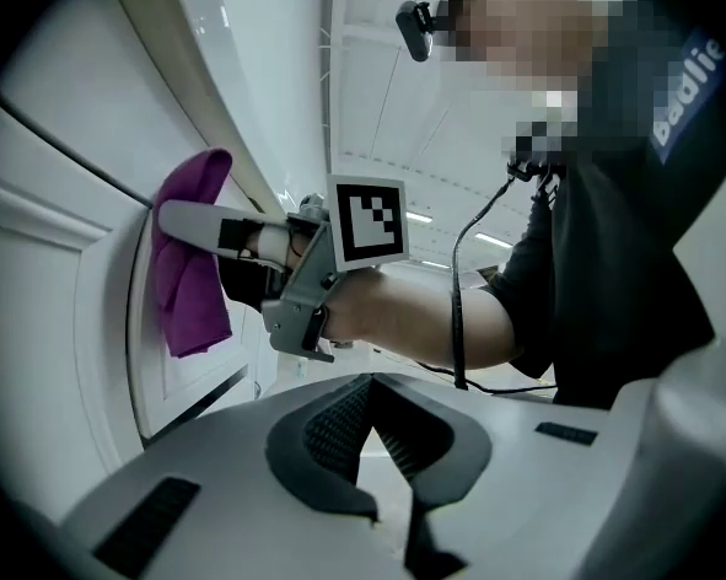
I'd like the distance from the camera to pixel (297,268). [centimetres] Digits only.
11.8
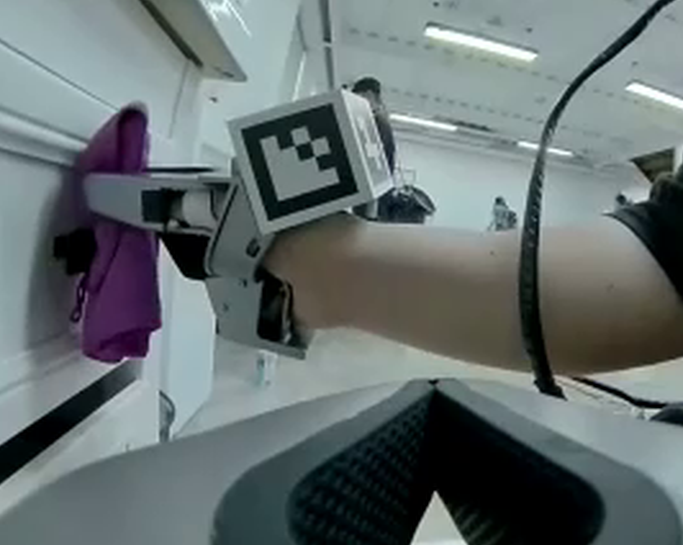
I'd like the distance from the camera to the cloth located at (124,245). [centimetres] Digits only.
26.0
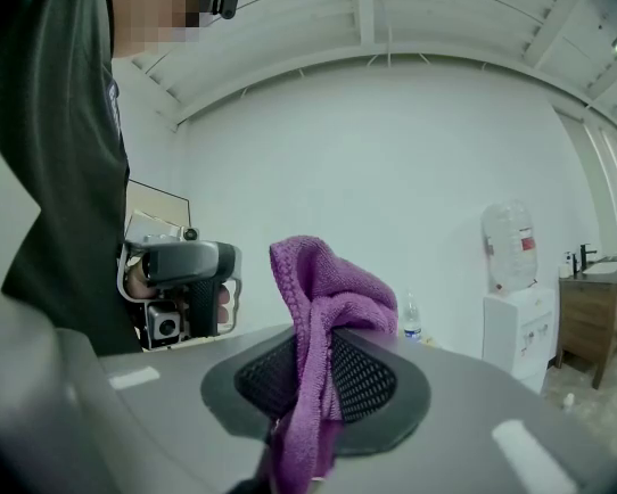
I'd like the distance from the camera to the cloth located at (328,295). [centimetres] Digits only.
9.5
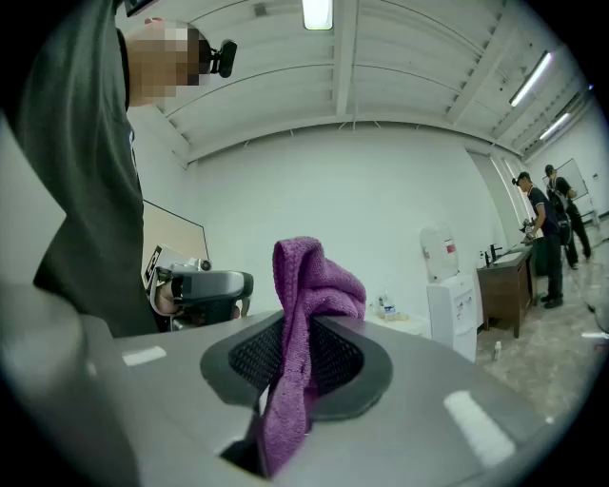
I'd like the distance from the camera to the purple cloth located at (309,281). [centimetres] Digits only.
9.8
